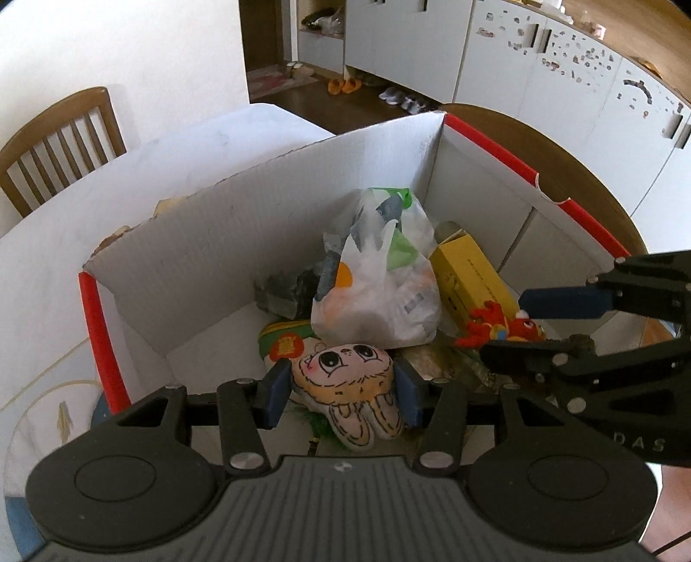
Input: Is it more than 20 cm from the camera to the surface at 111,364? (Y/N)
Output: N
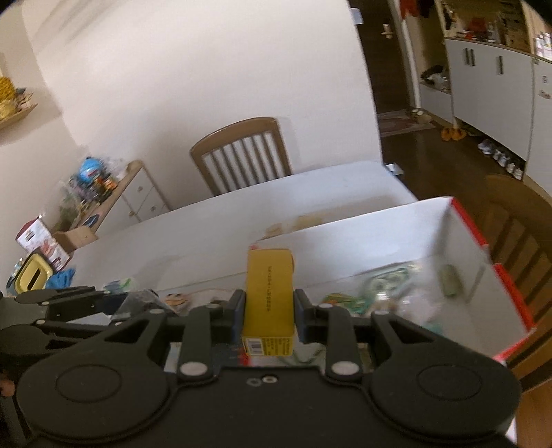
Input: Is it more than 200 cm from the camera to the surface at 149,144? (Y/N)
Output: N
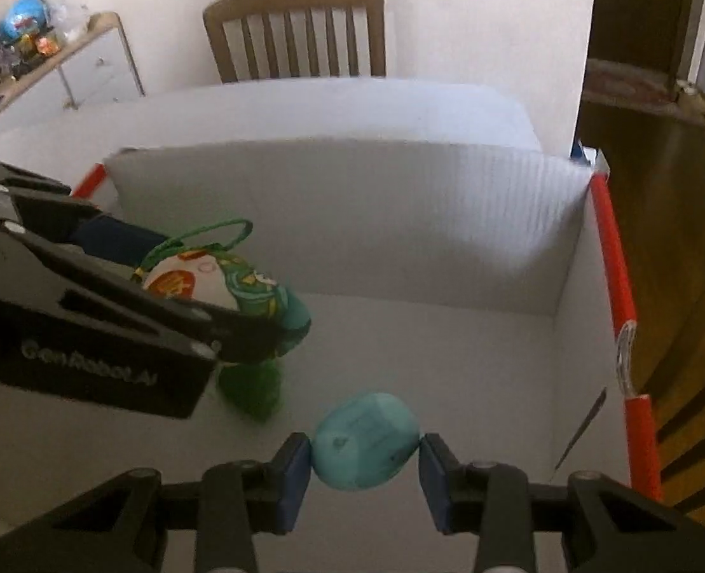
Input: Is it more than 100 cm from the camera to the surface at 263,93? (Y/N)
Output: N
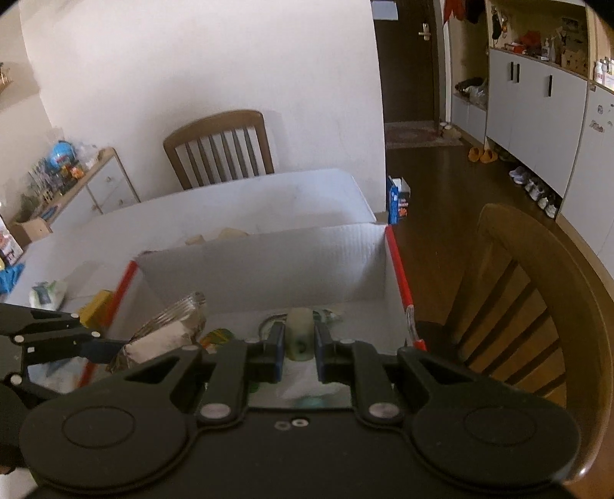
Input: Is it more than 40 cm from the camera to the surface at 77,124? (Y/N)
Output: Y
